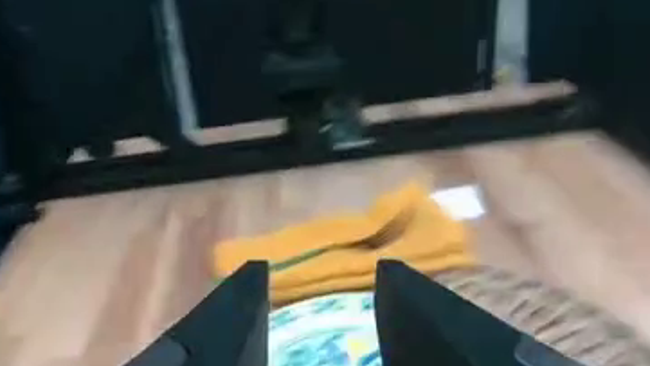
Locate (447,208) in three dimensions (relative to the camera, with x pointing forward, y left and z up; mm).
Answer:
(644, -129, -27)

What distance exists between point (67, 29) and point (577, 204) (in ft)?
4.150

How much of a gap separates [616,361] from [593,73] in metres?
1.323

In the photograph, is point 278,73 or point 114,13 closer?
point 278,73

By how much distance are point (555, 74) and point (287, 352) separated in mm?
1393

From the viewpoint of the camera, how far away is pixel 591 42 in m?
1.556

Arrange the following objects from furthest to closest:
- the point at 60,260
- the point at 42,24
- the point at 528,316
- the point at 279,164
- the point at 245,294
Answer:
the point at 42,24, the point at 279,164, the point at 60,260, the point at 528,316, the point at 245,294

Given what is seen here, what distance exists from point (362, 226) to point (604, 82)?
4.116 ft

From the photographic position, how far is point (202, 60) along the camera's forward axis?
4.868ft

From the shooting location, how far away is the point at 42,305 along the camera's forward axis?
1.726ft

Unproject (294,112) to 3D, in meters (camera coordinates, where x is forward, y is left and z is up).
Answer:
(0.750, 0.041, 0.090)

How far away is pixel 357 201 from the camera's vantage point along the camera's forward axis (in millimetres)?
671

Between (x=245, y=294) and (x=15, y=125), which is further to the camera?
(x=15, y=125)

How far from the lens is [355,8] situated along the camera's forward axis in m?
1.570

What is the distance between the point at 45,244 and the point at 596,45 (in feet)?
4.691

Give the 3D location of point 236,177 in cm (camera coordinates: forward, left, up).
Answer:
(75.7, 11.7, 0.7)

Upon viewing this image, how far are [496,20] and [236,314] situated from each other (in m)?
1.682

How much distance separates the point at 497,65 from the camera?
5.552 feet

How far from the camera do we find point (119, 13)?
141.7cm

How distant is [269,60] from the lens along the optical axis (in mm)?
713

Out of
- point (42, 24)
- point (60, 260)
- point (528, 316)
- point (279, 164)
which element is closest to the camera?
point (528, 316)

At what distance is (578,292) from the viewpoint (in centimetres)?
50.2

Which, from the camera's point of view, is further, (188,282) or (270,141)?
(270,141)
